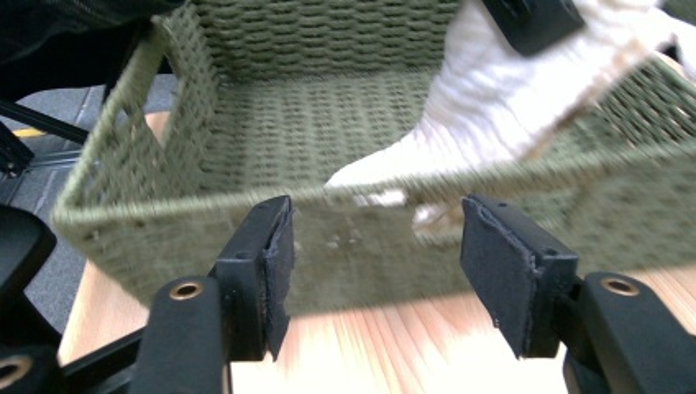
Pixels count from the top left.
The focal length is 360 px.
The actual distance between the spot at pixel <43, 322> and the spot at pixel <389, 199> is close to 38.5 centimeters.
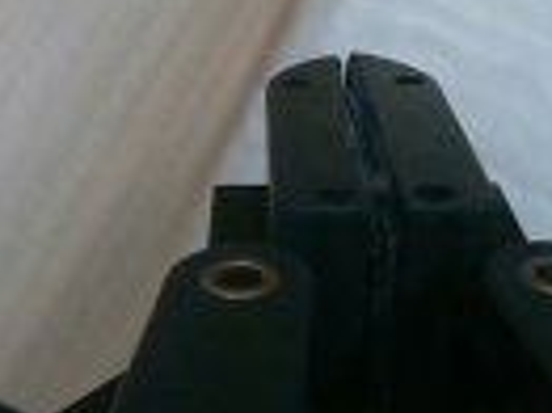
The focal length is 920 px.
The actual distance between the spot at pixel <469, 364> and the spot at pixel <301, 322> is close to 2.1 centimeters.
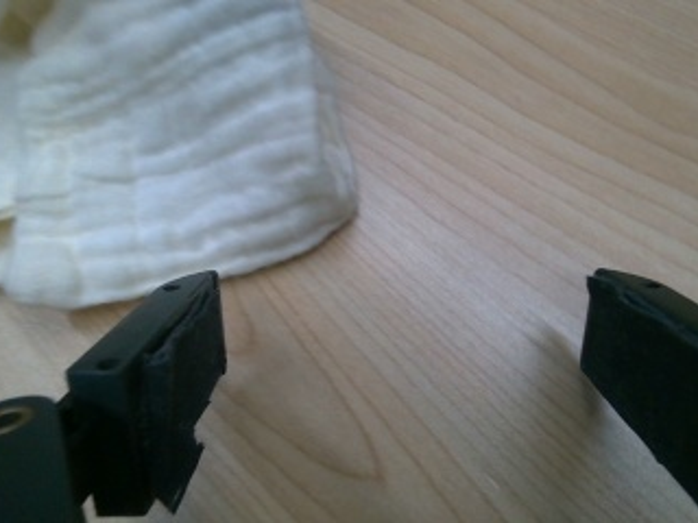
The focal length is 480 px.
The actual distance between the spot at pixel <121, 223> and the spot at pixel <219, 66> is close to 4.4 centimeters.
